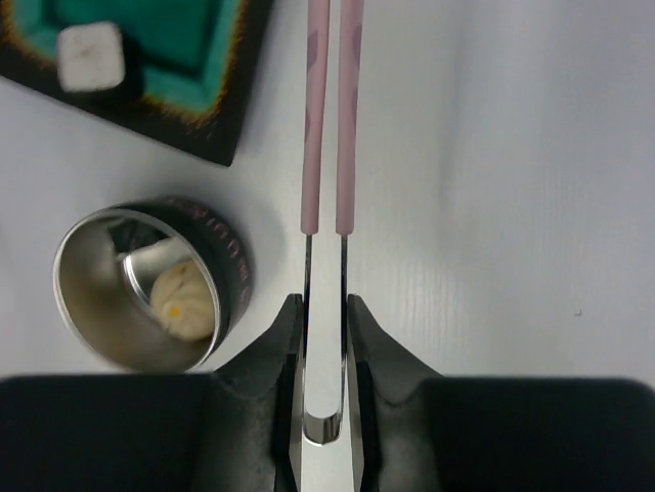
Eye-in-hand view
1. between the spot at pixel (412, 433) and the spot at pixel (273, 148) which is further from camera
The spot at pixel (273, 148)
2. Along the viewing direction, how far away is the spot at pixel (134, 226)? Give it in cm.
26.1 centimetres
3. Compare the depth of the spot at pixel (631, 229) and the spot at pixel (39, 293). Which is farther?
The spot at pixel (39, 293)
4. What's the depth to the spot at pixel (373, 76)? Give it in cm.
24.8 centimetres
